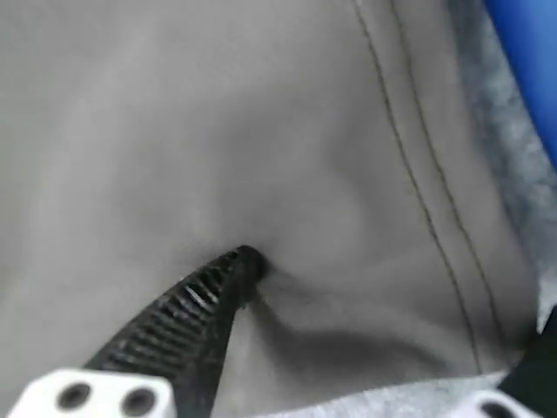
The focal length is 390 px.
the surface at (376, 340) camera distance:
11.8 cm.
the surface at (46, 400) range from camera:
7.0 cm.
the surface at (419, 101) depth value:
9.4 cm.
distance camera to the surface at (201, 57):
10.2 cm.
